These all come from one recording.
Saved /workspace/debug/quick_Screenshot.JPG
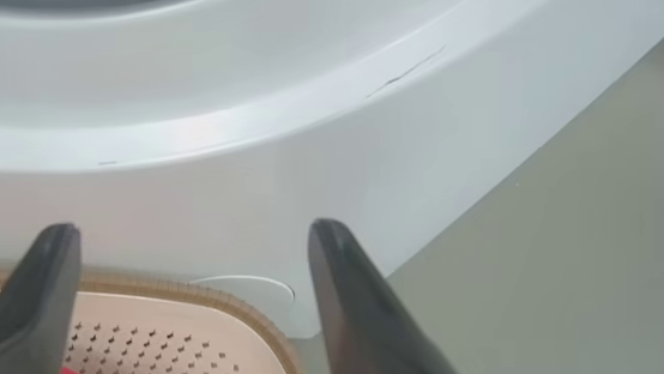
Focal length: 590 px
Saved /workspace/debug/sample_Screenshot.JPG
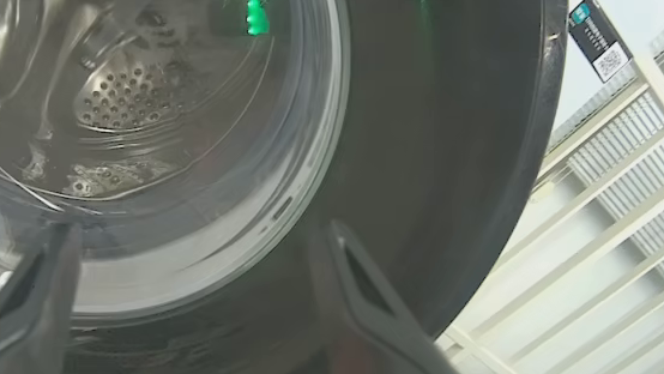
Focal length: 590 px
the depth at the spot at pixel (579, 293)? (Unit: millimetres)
2083 mm
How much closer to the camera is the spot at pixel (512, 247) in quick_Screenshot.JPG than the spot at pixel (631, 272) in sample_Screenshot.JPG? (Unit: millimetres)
1219 mm
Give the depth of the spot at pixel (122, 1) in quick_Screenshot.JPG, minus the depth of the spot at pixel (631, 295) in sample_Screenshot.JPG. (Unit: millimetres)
-1913 mm
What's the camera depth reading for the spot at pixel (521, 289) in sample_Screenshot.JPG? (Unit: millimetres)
2024 mm
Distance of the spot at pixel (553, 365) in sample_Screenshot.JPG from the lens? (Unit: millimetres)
2235 mm
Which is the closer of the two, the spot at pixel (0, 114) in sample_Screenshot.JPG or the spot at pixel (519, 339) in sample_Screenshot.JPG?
the spot at pixel (0, 114) in sample_Screenshot.JPG
